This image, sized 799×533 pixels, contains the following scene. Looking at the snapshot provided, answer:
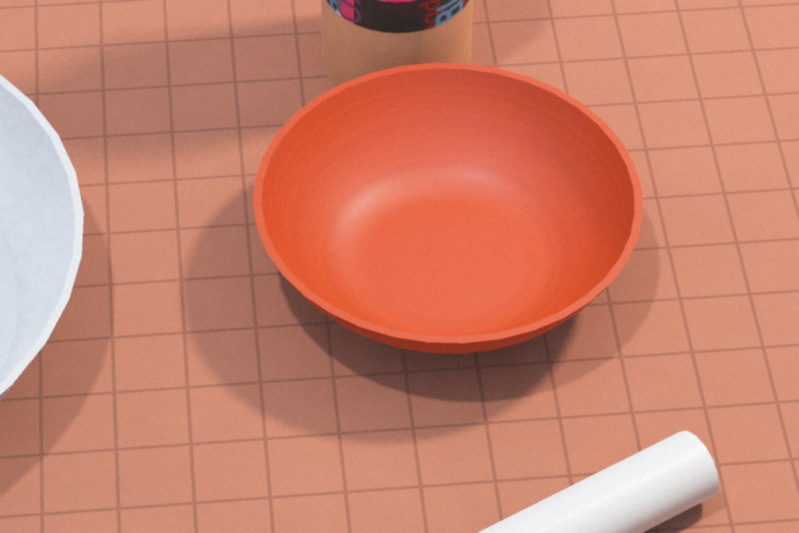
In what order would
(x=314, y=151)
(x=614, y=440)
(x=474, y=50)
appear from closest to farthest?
(x=614, y=440)
(x=314, y=151)
(x=474, y=50)

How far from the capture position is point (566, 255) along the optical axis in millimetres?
1002

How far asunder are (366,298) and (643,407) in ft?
0.36

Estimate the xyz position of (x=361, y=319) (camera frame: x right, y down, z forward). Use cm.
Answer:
(-1.4, 1.9, 97.6)

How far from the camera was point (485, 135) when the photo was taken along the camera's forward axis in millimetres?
1032

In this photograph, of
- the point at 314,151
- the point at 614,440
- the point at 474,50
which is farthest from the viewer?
the point at 474,50

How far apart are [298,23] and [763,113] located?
19.2cm

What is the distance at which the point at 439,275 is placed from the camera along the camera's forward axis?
1.00 meters

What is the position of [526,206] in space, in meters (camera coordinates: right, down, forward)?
(0.048, -0.023, 1.023)

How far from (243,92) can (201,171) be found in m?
0.05

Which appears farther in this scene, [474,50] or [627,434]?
[474,50]

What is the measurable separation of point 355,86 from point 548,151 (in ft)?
0.25

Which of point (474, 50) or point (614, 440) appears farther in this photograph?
point (474, 50)

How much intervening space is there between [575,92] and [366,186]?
10.3cm

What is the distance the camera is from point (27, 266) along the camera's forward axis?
99.0 cm

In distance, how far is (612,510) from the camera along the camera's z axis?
0.90 metres

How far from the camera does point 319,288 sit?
980mm

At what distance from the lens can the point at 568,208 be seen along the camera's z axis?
101.3 centimetres

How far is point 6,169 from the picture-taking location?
101.0 cm

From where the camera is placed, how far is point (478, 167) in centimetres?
103.2

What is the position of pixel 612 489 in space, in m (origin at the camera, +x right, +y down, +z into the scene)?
(0.072, 0.075, 0.906)

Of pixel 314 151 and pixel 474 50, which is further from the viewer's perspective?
pixel 474 50

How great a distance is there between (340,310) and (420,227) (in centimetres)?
6.1
